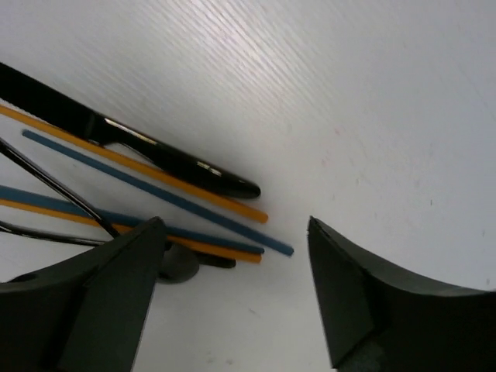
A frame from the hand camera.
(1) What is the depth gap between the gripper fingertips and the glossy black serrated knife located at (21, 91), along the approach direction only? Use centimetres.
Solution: About 6.6 cm.
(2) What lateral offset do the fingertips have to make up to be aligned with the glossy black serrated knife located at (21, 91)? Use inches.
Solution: 4.7 in to the left to line up with the glossy black serrated knife located at (21, 91).
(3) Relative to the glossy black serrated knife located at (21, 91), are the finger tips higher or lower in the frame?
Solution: In the frame, the finger tips appear lower than the glossy black serrated knife located at (21, 91).
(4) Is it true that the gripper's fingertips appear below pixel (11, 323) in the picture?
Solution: No.
